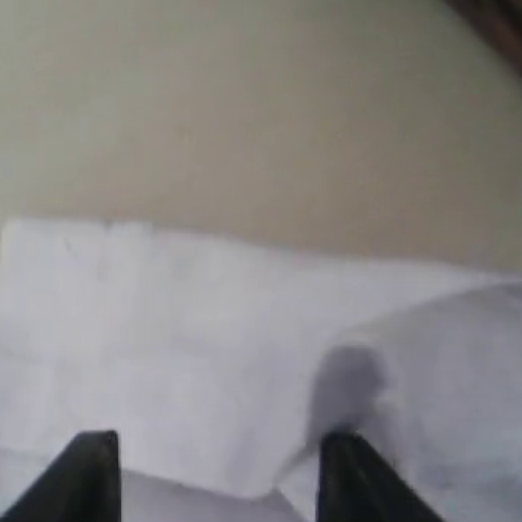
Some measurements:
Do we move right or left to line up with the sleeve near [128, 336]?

Left, I think.

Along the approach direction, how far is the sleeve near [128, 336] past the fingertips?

Around 2.7in forward.

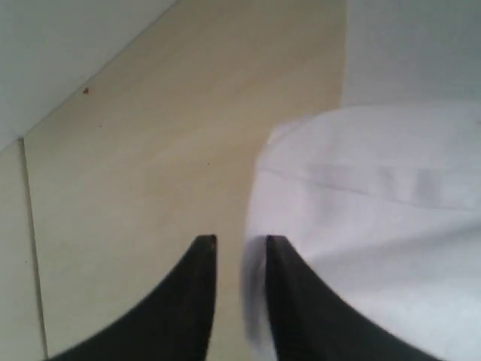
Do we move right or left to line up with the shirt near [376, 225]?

Right, I think.

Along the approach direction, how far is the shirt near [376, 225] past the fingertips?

Around 2.6in forward.

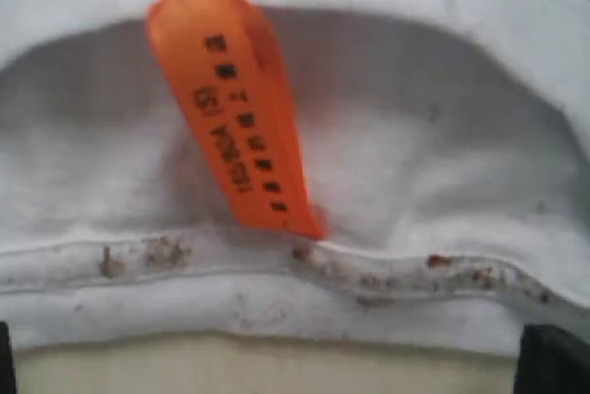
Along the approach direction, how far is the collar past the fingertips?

Around 0.5in forward.

